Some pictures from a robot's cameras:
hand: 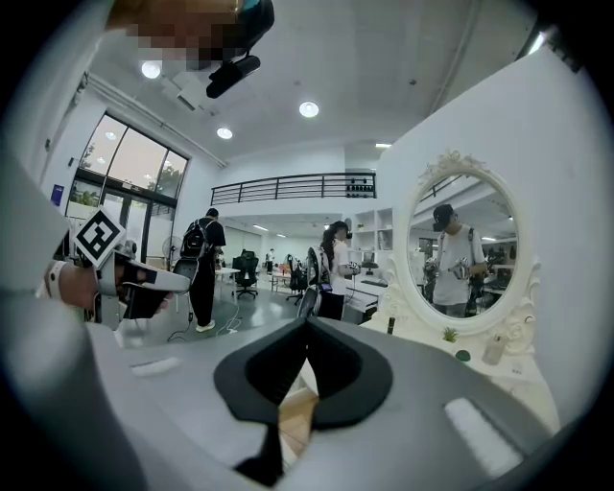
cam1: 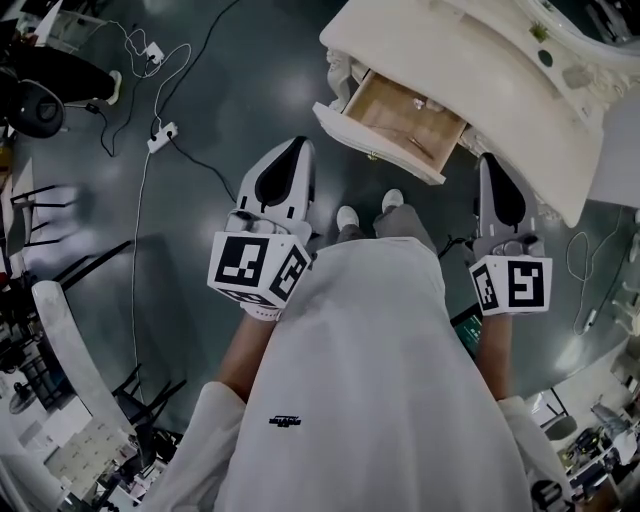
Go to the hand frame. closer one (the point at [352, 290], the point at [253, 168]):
The point at [352, 290]
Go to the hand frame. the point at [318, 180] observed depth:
4.3 m
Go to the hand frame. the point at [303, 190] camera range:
4.3 m
